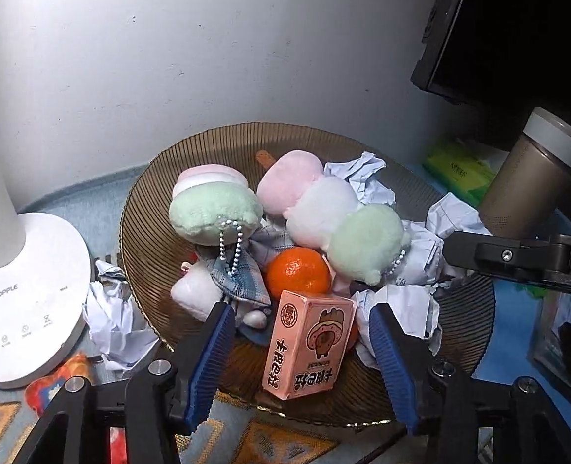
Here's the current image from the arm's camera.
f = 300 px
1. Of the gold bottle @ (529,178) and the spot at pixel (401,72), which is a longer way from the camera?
The spot at pixel (401,72) is the farther one.
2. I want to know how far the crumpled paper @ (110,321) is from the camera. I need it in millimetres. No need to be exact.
Maybe 138 mm.
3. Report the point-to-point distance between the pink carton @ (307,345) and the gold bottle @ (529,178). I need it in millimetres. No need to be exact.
It comes to 226 mm.
